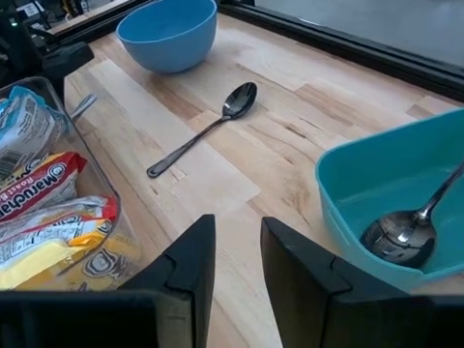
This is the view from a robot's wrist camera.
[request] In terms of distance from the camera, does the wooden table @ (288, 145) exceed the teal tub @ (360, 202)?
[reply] yes
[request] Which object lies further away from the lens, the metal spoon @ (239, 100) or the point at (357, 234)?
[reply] the metal spoon @ (239, 100)
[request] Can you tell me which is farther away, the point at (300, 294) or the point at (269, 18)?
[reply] the point at (269, 18)
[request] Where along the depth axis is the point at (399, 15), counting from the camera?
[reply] 2.258 m
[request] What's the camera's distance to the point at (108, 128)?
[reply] 0.410 m
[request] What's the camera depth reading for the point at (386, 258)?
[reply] 0.224 m
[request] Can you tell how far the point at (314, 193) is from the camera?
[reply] 0.297 m
